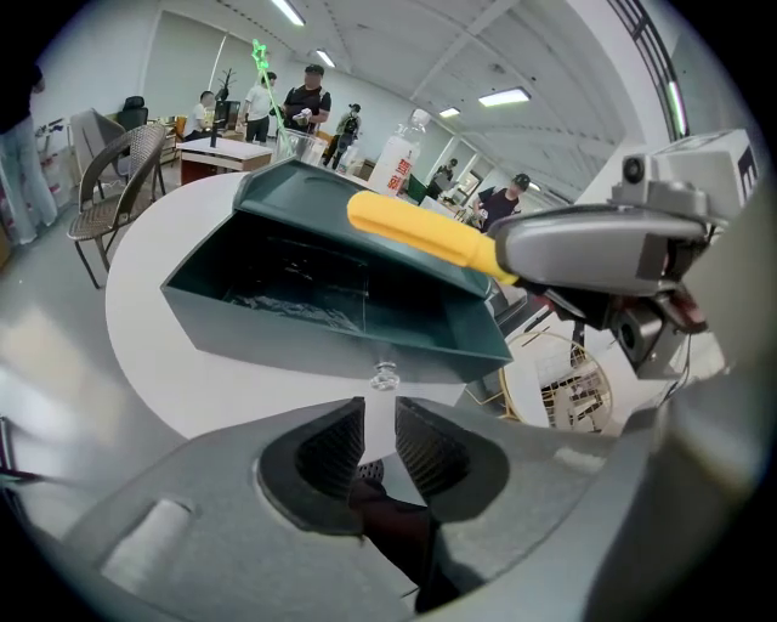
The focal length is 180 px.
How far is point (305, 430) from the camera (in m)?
0.062
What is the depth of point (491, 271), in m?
0.084
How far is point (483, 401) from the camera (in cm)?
97.1
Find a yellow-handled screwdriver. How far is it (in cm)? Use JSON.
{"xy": [420, 232], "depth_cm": 8.1}
